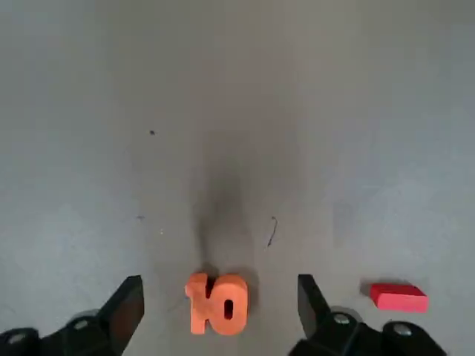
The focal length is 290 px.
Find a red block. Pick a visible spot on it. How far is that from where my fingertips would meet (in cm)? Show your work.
Where the fingertips would meet: pixel (222, 280), depth ≈ 15.6 cm
Red block: pixel (390, 297), depth ≈ 18.1 cm
Forward = object depth − fingertip depth = 18.1 − 15.6 = 2.5 cm
Right of the fingertips ≈ 10.5 cm
Down from the fingertips ≈ 2.0 cm
Distance = √(forward² + right² + down²) = √(2.5² + 10.5² + 2.0²) = 11.0 cm
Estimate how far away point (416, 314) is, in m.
0.194
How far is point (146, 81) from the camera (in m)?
0.170
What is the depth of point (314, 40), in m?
0.164
